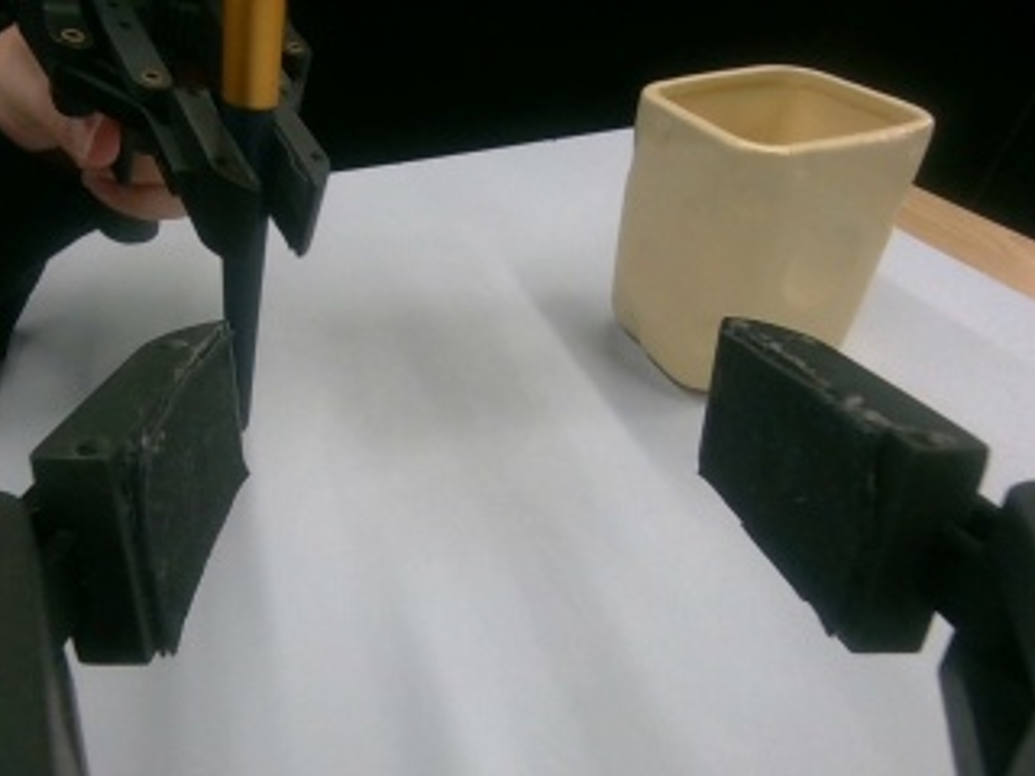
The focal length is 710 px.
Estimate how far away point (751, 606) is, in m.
0.223
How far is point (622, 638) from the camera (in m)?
0.216
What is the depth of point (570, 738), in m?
0.193
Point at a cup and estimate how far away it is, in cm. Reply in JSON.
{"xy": [777, 150], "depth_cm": 22.8}
